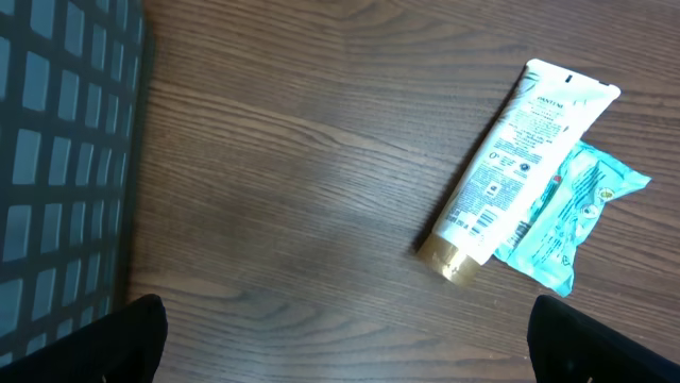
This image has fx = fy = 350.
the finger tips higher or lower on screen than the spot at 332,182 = lower
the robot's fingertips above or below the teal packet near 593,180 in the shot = below
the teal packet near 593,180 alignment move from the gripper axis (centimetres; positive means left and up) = -20.8, -4.2
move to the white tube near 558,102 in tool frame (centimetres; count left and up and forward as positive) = -18.3, 1.4, 22.2
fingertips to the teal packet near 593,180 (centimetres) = 28.2
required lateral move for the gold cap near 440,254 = right
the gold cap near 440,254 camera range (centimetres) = 27.7
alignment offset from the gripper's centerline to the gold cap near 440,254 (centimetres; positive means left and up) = -8.0, -9.4
